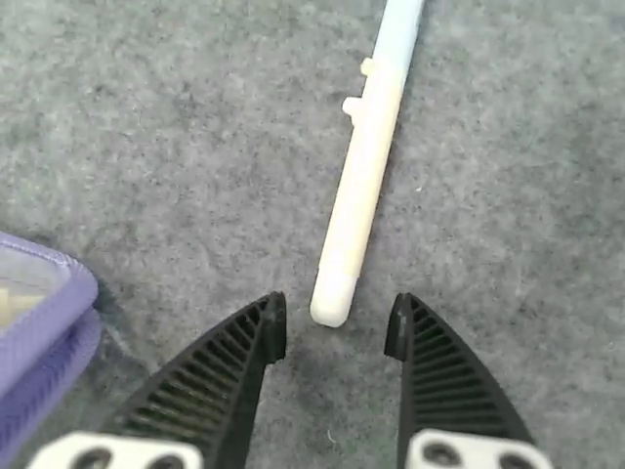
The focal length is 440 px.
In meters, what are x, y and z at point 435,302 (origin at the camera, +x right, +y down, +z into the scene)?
(0.034, 0.020, 0.131)

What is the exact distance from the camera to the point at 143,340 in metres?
0.131

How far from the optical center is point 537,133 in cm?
14.0

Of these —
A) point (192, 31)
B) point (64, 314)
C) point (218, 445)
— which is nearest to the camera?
point (218, 445)

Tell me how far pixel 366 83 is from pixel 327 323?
0.076 m

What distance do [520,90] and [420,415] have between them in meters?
0.110

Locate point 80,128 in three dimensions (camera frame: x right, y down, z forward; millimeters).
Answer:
(-79, -35, 145)

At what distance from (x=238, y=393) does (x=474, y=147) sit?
0.103 metres

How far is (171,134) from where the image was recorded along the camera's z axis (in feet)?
0.471

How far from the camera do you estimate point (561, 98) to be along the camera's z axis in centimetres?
14.3

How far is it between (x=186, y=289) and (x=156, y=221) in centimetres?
2.4

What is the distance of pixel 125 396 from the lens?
128 millimetres

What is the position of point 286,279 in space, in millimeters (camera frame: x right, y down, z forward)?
(-11, 14, 133)

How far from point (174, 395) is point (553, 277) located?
109mm

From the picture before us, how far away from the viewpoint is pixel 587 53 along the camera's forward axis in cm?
14.6

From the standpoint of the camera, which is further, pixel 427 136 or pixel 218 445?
pixel 427 136

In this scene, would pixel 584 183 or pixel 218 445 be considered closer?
pixel 218 445

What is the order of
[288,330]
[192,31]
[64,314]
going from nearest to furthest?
[64,314], [288,330], [192,31]

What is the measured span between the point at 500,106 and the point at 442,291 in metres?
0.063

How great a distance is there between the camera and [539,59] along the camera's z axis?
146mm

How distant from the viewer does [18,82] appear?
0.487 feet

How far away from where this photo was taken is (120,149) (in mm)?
143
